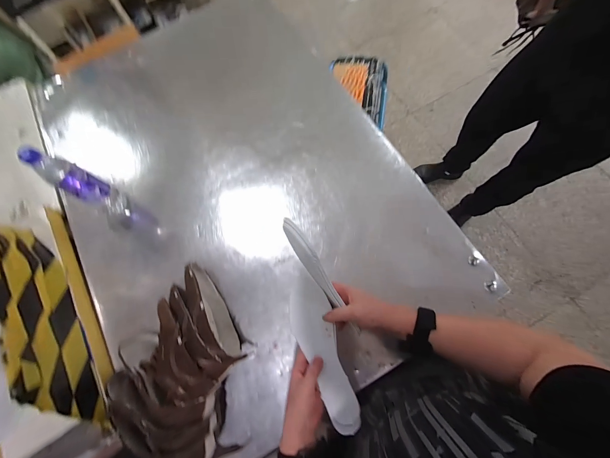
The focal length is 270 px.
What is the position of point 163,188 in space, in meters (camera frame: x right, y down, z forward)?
(-0.373, -0.106, 0.716)

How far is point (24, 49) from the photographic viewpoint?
69.97 inches

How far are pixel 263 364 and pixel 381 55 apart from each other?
2.046 m

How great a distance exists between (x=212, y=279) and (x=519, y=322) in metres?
1.602

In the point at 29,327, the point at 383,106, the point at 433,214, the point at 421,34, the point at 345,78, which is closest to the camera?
the point at 29,327

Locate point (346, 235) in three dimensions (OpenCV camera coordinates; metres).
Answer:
(0.101, 0.015, 0.653)

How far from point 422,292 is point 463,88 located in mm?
2006

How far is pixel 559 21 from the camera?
2.294 ft

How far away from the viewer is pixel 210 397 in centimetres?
48.2

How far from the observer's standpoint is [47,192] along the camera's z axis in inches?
30.09

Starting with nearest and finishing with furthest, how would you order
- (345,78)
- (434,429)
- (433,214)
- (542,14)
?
(434,429) < (433,214) < (542,14) < (345,78)

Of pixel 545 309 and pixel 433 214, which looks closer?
pixel 433 214

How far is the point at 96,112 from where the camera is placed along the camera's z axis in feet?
2.672

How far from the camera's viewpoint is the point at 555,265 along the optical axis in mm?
1456

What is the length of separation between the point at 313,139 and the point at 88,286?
2.149 ft

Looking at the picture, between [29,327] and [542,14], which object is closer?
[29,327]

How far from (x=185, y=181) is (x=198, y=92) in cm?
26.5

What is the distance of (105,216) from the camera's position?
688 millimetres

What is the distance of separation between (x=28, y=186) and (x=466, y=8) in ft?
8.656

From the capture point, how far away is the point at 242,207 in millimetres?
688

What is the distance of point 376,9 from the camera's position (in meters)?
2.107

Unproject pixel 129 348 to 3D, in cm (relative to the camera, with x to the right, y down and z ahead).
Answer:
(-34.4, 23.5, 53.2)

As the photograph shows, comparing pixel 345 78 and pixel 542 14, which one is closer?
pixel 542 14
